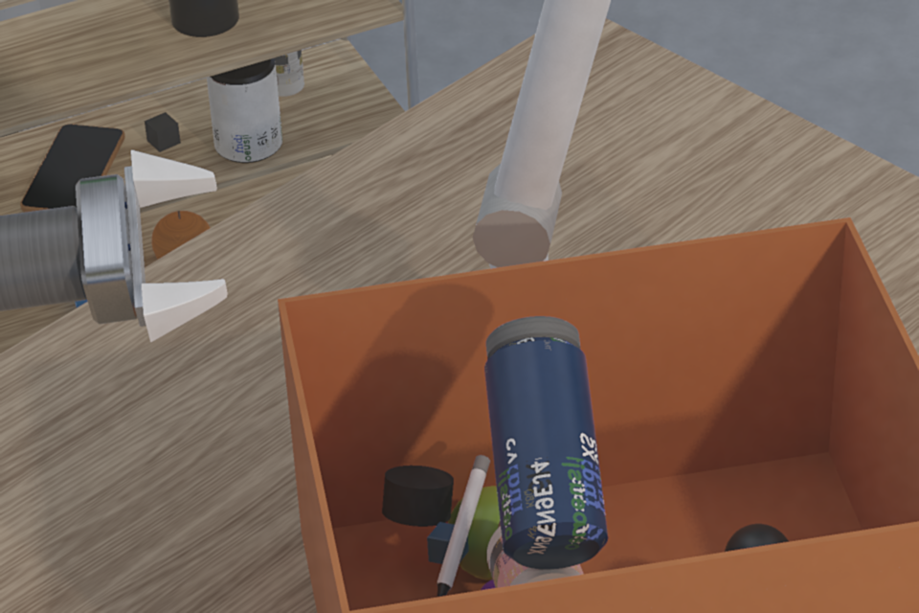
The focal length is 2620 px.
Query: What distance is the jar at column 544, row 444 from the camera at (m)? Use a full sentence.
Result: The z-distance from the camera to the jar at column 544, row 444 is 1.63 metres.
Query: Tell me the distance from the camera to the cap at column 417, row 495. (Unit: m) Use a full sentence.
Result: The cap at column 417, row 495 lies at roughly 1.81 metres from the camera.
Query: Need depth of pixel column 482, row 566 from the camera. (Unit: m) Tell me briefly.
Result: Pixel column 482, row 566 sits 1.82 metres from the camera.
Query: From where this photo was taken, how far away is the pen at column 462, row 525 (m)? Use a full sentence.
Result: Measured from the camera, the pen at column 462, row 525 is 1.78 metres away.
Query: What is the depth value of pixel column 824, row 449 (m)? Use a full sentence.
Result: From the viewpoint of this photo, pixel column 824, row 449 is 1.94 metres away.
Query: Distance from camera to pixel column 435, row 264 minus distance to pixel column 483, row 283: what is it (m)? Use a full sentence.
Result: With pixel column 483, row 283 set to zero depth, pixel column 435, row 264 sits at 0.35 metres.
